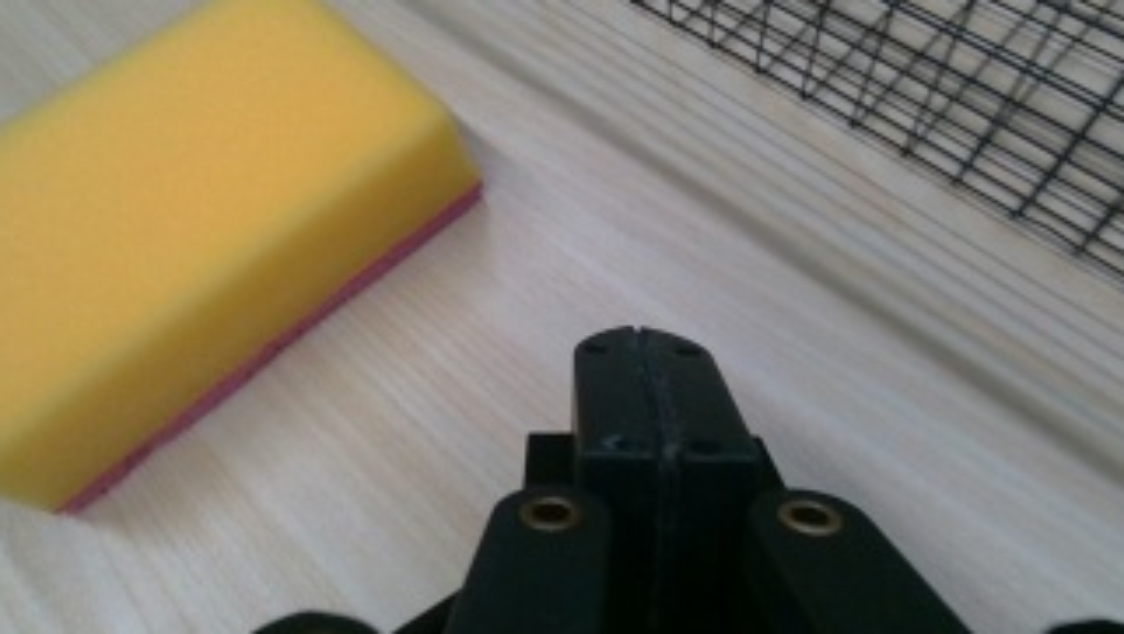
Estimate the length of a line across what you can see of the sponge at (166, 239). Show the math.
True size: about 7.1 cm
Endpoints: (74, 86), (247, 375)
Size in the image = sqrt((247 - 74)^2 + (375 - 86)^2) = 337 px
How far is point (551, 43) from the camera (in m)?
0.19
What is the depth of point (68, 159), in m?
0.15
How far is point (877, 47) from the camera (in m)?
0.18
